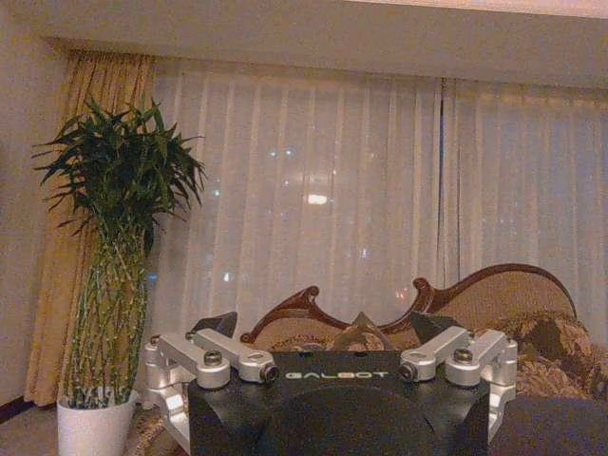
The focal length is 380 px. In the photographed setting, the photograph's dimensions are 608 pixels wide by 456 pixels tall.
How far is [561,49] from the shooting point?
209.4 cm

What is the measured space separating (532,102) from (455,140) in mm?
665

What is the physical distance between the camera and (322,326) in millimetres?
1893

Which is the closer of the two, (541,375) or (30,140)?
(541,375)

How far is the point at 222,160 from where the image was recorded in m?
2.63

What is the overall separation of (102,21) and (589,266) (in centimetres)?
352.0

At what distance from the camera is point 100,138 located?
1722 millimetres

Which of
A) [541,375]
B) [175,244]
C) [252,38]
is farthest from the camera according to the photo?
[175,244]

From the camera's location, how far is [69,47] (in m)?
2.50

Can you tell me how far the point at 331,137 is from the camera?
2658 mm

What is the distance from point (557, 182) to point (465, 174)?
0.67 m

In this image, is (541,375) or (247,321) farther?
(247,321)

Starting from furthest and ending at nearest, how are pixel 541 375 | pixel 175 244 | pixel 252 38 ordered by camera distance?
pixel 175 244 > pixel 252 38 > pixel 541 375

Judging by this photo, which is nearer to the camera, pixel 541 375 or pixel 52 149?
pixel 541 375

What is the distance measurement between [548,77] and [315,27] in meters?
1.58

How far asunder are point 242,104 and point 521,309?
216.2cm

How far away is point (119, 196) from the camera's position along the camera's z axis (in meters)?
1.67

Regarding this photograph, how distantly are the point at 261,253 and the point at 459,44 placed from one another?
68.86 inches

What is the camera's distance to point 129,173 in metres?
1.77

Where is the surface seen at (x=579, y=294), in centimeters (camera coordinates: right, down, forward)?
(191.3, 43.3, 260.0)

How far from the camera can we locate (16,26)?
2132 millimetres

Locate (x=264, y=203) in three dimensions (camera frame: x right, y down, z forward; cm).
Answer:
(-28.3, -20.4, 260.9)

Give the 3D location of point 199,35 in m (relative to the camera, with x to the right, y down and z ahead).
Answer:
(-0.630, -1.172, 2.210)
